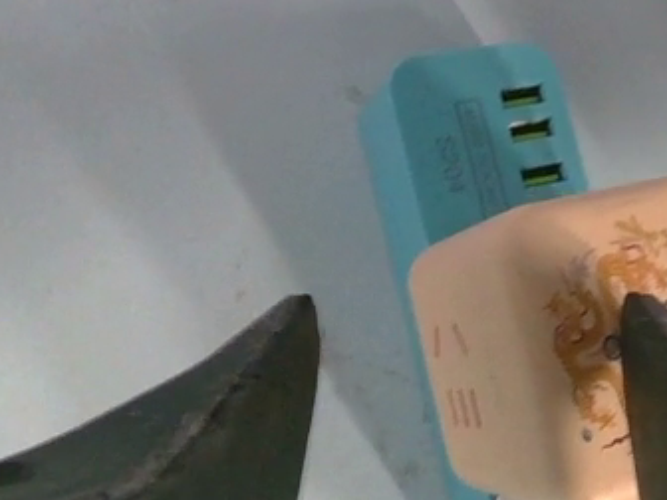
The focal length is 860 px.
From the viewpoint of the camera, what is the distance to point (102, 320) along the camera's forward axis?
0.22 metres

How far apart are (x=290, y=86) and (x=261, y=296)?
0.192 feet

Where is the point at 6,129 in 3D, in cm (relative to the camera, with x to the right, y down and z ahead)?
(-7.8, -3.0, 22.4)

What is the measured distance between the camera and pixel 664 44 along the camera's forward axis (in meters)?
0.27

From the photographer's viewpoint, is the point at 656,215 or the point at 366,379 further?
the point at 366,379

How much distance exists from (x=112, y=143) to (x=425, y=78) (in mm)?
81

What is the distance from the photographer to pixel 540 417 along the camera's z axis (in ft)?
0.47

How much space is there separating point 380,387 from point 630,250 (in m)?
0.10

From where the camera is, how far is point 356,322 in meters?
0.23

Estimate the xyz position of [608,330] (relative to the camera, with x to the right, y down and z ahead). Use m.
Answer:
(0.049, 0.014, 0.147)

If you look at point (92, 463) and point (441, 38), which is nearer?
point (92, 463)

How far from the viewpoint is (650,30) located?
0.27 m

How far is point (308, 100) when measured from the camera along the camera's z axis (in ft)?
0.79

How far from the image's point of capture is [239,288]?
0.23 metres

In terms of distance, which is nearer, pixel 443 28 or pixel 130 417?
pixel 130 417

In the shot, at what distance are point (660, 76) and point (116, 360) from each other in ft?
0.60

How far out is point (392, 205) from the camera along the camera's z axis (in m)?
0.22

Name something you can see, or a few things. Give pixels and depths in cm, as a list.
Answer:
- power strip [459, 124]: 21.4 cm
